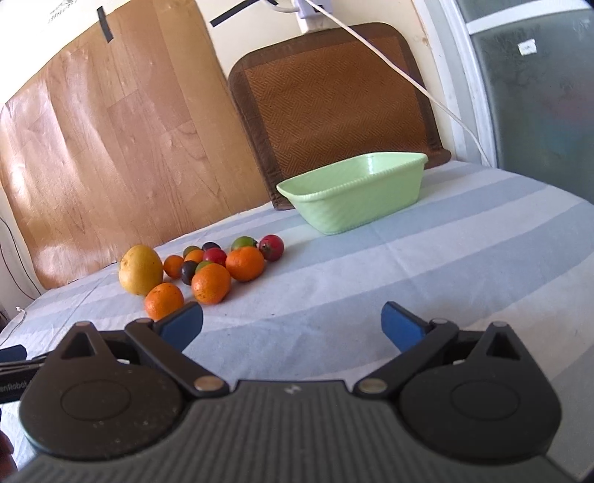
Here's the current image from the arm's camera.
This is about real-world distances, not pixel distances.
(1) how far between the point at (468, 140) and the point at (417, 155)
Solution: 31.2 cm.
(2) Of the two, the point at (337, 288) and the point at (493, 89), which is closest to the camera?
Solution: The point at (337, 288).
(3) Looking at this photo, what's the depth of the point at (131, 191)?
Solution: 54.8 cm.
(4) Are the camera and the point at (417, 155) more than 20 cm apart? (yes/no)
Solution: Yes.
